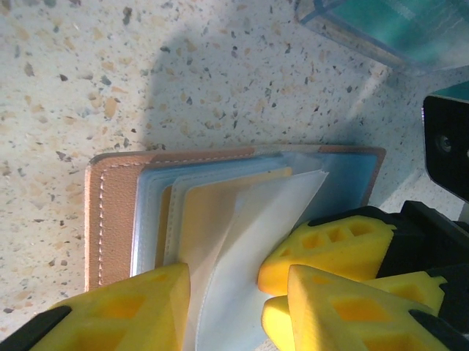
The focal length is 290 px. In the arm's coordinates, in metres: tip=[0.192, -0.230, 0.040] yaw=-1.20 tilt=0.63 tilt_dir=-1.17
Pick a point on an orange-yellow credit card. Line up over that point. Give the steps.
Orange-yellow credit card: pixel (213, 212)
Spot straight below the gripper: (214, 254)
Error right in the image ~ 0.000 m
Error up in the image ~ 0.019 m
Image right, in the arm's axes = (cos(yaw), sin(yaw)) = (cos(-1.20), sin(-1.20)) = (0.362, -0.932)
Image up, in the arm's axes = (-sin(yaw), cos(yaw)) = (0.932, 0.362)
Move = error right * image right + error up * image up = 0.000 * (0.362, -0.932) + 0.019 * (0.932, 0.362) = (0.018, 0.007) m
Target = tip + move = (0.192, -0.230) + (0.018, 0.007) = (0.210, -0.223) m
Length of the move = sqrt(0.018**2 + 0.007**2) = 0.019 m
Lined up to begin with (within 0.02 m)? 0.019 < 0.02, so yes
